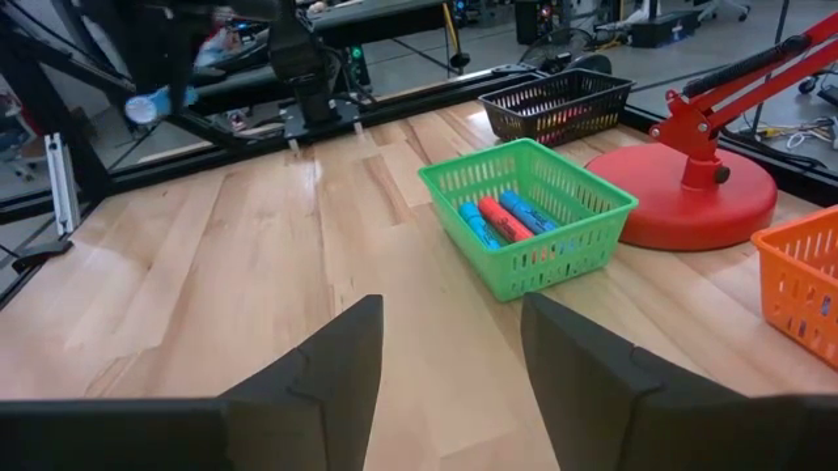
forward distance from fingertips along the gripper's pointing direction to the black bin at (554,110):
40.4 cm
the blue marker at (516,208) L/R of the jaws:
right
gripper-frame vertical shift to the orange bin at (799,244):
3.2 cm down
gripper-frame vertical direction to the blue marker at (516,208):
down
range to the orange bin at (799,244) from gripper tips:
24.9 cm
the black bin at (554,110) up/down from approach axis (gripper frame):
2.4 cm up
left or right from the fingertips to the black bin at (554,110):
right
